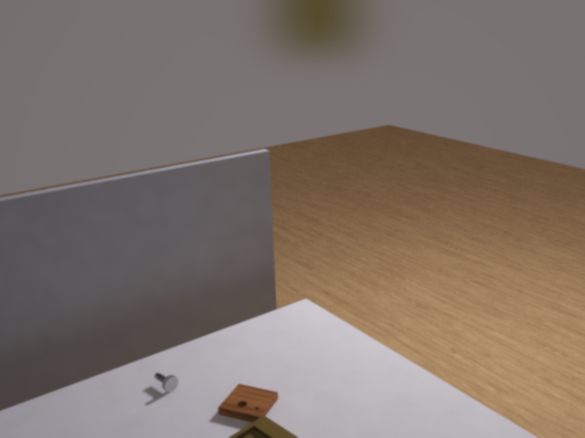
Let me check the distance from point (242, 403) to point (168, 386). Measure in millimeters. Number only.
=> 140
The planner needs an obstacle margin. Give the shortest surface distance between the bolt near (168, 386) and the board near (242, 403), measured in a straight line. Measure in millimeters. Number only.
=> 102
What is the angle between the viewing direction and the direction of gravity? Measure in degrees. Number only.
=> 70
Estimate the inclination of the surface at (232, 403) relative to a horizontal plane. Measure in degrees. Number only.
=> 1
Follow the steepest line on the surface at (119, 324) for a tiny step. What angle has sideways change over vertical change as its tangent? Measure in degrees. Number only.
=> 0
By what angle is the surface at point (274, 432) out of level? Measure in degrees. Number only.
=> 1
